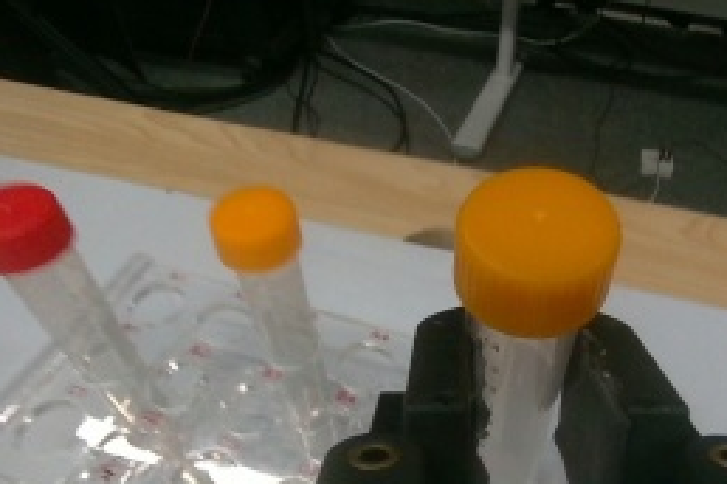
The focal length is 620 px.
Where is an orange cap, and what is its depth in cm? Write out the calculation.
Pixel: (536, 229)
Opposite edges: (536, 170), (536, 336)
Size in the image = 336 − 170 = 166 px
Real size ≈ 1.8 cm
Depth = focal length × real size ÷ size in the image = 620 × 1.8 ÷ 166 = 6.7 cm
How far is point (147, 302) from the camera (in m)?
0.194
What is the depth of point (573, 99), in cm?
158.7
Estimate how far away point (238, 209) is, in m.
0.147
